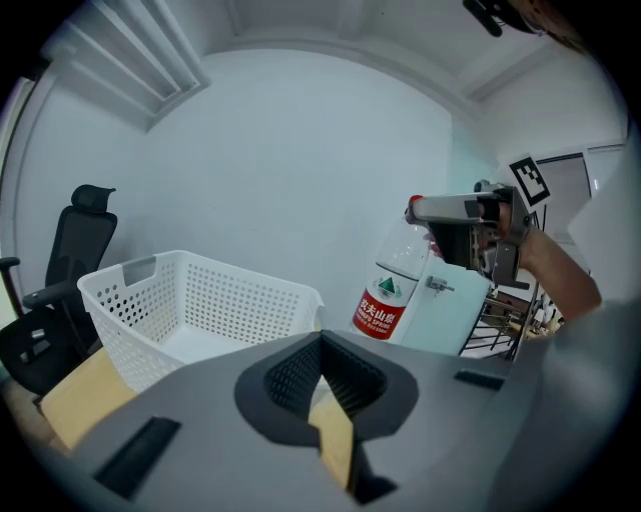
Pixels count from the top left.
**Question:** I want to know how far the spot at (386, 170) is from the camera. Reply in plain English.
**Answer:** The spot at (386, 170) sits about 32.1 in away.

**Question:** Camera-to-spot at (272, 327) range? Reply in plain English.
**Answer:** That's 13.8 in.

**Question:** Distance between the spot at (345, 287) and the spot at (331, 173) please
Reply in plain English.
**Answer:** Estimated: 26.6 in.

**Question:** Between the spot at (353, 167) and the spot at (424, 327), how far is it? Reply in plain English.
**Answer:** About 46.5 in, straight-line.

